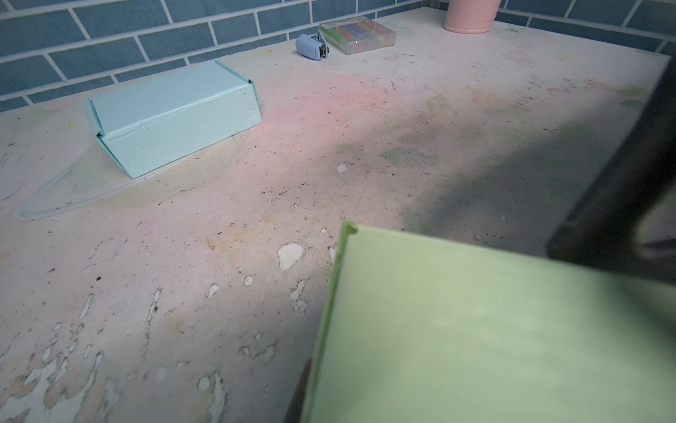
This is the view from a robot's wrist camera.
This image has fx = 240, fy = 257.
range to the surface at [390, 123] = 278mm.
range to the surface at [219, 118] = 259mm.
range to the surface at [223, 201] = 210mm.
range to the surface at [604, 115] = 265mm.
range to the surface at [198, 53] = 466mm.
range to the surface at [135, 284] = 165mm.
